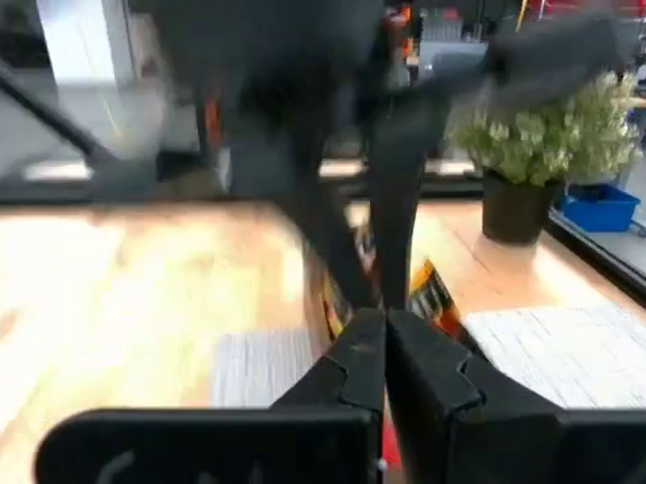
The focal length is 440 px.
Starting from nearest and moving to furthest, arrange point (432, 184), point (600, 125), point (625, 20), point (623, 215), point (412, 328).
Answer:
point (412, 328)
point (625, 20)
point (600, 125)
point (432, 184)
point (623, 215)

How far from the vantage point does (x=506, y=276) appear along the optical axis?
0.435 m

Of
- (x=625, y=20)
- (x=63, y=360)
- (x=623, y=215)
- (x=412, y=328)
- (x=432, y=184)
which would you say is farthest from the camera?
(x=623, y=215)

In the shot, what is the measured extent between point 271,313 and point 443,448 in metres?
0.318

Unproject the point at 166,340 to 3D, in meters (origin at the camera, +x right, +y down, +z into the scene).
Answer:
(-0.121, 0.077, 0.342)

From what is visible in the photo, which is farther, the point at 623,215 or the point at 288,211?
the point at 623,215

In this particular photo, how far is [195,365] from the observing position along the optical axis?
0.317m

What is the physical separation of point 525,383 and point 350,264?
0.215m

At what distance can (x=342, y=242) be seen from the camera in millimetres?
158

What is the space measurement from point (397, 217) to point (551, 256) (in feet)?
1.306

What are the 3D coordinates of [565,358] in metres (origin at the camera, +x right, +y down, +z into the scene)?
(0.186, 0.089, 0.324)

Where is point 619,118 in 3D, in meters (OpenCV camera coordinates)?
(0.280, -0.116, 0.398)

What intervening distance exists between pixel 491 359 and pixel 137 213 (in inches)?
17.91

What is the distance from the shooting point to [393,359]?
0.287 ft

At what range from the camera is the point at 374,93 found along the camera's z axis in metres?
0.144

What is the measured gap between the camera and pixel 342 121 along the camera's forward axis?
14.7 cm

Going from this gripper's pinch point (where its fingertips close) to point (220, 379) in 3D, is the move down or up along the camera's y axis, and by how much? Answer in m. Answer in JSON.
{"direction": "down", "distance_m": 0.076}

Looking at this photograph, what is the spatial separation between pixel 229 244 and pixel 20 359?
221 millimetres

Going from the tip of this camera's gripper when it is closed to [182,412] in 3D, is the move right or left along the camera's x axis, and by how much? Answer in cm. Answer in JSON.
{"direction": "left", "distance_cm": 2.6}

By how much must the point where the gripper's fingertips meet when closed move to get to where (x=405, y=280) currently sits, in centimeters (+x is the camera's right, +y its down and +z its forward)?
(1.5, -0.5, 5.0)

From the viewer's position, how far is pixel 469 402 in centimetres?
6.0

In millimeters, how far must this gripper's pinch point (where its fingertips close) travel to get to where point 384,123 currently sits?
72

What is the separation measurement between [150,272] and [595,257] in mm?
461

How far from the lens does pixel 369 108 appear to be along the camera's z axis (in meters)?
0.146

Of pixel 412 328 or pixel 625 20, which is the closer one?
pixel 412 328

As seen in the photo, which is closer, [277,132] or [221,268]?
[277,132]

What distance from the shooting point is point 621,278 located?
41.6 cm
